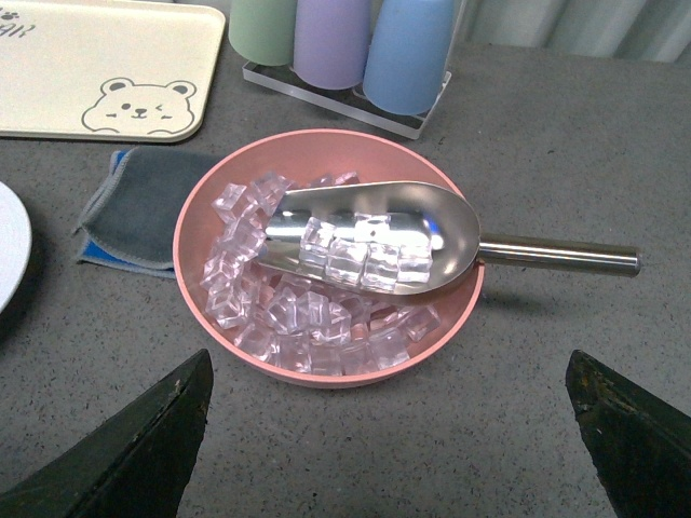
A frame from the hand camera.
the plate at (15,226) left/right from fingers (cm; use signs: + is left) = 26.6
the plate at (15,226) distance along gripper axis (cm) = 22.5
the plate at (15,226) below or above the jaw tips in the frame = above
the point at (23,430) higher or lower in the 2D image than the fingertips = lower
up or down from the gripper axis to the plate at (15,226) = down
